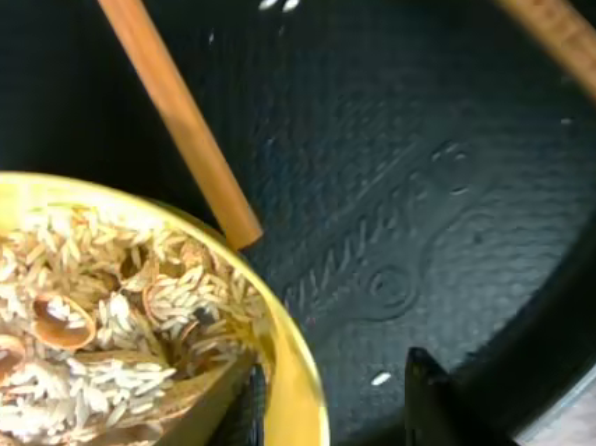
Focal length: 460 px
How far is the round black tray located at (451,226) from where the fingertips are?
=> 69 millimetres
